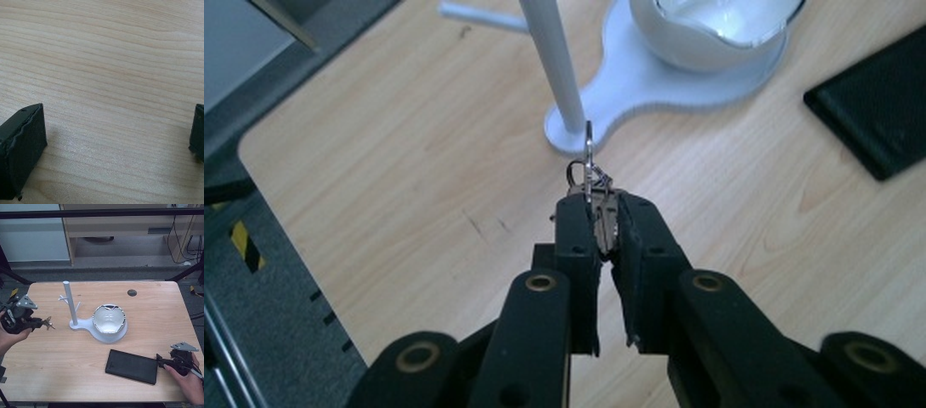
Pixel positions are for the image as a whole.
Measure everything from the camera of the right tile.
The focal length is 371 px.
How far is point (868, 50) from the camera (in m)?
0.33
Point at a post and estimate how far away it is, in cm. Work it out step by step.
Position in the image: (553, 58)
Edges: (545, 71), (571, 62)
Size in pixels = √((571 − 545)² + (71 − 62)²) = 28 px
Real size ≈ 1.8 cm
Distance from the camera = focal length × real size ÷ size in pixels = 371 × 1.8 ÷ 28 = 23.9 cm
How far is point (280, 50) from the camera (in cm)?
121.3
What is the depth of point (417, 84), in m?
0.40
